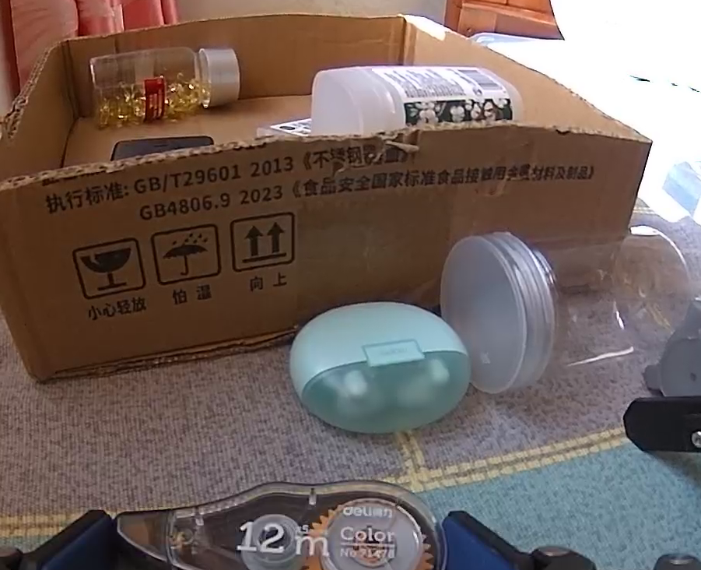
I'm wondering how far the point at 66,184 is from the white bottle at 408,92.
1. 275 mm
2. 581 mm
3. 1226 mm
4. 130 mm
4. 130 mm
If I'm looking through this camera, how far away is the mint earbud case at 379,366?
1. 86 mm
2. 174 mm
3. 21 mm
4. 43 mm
2. 174 mm
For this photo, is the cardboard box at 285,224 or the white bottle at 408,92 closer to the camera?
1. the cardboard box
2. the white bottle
1. the cardboard box
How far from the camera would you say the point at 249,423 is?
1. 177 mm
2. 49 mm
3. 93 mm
1. 177 mm
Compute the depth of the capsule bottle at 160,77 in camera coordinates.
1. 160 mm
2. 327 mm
2. 327 mm
